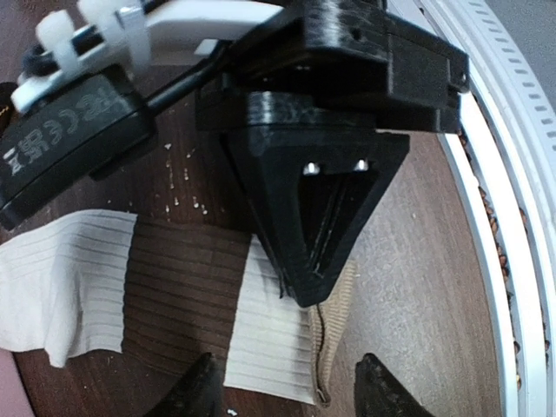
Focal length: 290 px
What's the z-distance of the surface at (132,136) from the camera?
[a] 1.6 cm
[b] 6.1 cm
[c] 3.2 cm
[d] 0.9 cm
[b] 6.1 cm
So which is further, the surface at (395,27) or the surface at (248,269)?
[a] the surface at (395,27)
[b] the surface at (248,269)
[b] the surface at (248,269)
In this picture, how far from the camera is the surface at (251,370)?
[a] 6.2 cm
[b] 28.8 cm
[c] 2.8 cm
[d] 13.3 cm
[d] 13.3 cm
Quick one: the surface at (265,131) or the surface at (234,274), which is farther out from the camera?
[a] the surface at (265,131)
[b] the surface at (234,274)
[b] the surface at (234,274)
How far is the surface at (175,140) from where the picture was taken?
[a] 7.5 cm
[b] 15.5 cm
[b] 15.5 cm
